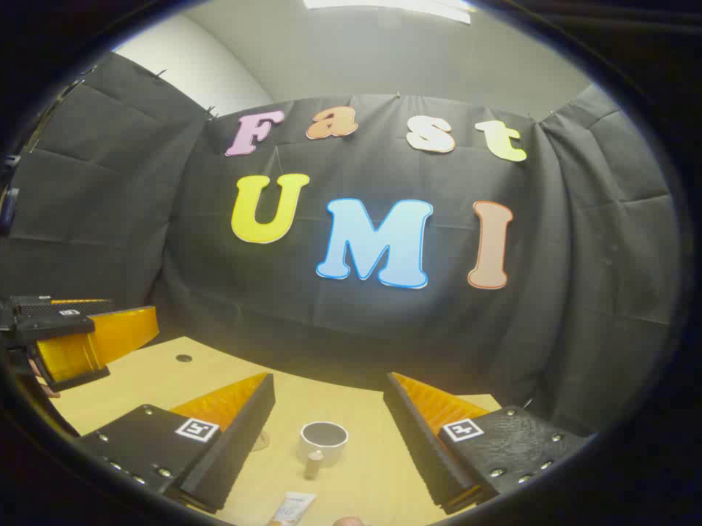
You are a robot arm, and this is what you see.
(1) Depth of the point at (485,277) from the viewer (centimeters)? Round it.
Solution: 65 centimeters
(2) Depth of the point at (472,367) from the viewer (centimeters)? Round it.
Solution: 62 centimeters
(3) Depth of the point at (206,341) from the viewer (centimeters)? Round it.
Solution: 78 centimeters
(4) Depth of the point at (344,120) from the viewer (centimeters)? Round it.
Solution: 92 centimeters
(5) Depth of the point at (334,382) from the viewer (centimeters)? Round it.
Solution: 69 centimeters
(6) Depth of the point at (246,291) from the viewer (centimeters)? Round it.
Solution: 79 centimeters
